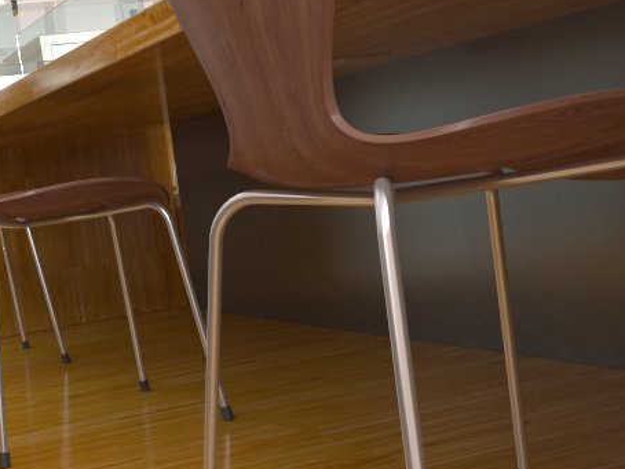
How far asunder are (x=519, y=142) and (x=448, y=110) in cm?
145

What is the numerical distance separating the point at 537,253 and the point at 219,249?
1121 mm

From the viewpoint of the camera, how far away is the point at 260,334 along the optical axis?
2.87 metres

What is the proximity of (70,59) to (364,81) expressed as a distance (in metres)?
0.82

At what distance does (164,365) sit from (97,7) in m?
1.95

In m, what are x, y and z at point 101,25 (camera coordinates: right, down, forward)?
(-0.72, -0.72, 4.14)

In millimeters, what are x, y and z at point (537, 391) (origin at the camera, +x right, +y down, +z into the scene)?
(332, 233, 1872)

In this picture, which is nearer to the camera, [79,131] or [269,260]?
[269,260]

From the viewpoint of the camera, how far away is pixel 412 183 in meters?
2.42

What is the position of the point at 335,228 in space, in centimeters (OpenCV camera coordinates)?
(5, -1, 274)

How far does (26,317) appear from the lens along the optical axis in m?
3.51

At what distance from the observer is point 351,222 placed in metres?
2.66

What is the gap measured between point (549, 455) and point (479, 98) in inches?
33.7

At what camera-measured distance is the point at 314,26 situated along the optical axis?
85cm

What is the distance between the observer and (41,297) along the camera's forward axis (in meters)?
3.53

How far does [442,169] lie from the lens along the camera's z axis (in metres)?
0.87

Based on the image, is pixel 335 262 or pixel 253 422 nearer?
pixel 253 422

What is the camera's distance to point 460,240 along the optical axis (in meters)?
2.30

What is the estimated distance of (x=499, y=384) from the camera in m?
1.96

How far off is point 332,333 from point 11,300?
1183 mm

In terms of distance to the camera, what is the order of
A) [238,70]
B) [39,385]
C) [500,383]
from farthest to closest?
[39,385], [500,383], [238,70]

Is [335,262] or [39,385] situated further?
[335,262]

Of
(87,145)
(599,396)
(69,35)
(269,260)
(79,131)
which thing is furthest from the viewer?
(69,35)
